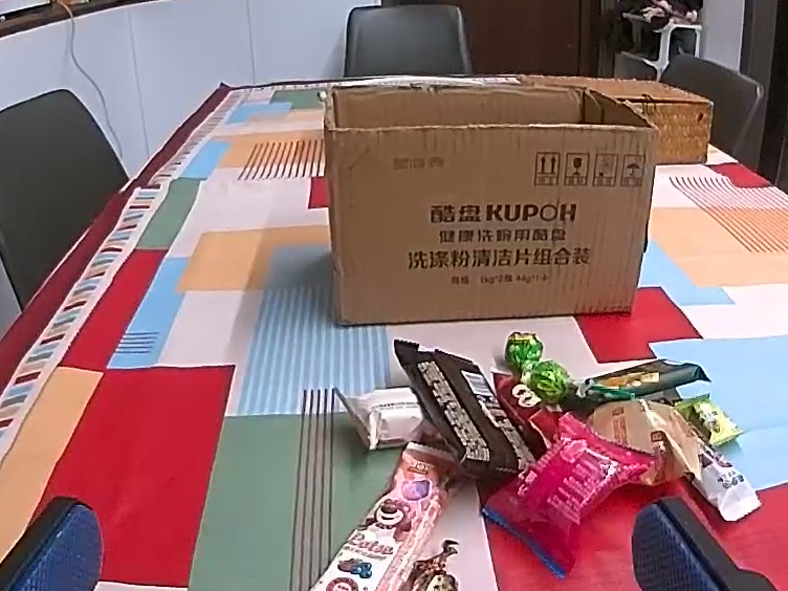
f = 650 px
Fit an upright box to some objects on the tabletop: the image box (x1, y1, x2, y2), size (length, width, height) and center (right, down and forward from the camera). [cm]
- pink snack packet: [483, 413, 659, 576]; [6.4, 5.0, 4.0]; [8.8, 9.4, 30.1] cm

